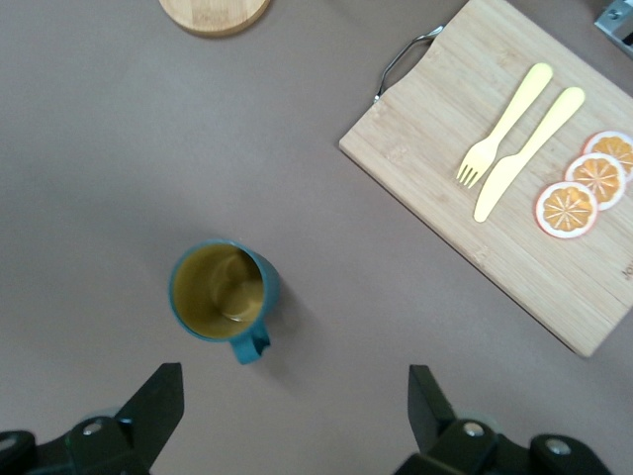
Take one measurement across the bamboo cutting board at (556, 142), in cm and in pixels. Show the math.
True size ≈ 24.0 cm
Opposite edges: (461, 253), (609, 82)
Size in pixels = sqrt((609 - 461)^2 + (253 - 82)^2) = 226 px
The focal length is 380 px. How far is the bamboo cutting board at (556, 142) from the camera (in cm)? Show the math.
Distance = focal length * true size / size in pixels = 380 * 24.0 / 226 = 40.4 cm
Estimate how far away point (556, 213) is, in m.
0.39
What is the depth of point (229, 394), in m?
0.40
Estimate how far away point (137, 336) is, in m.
0.41
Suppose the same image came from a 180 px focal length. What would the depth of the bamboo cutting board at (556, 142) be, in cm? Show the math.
Distance = focal length * true size / size in pixels = 180 * 24.0 / 226 = 19.1 cm
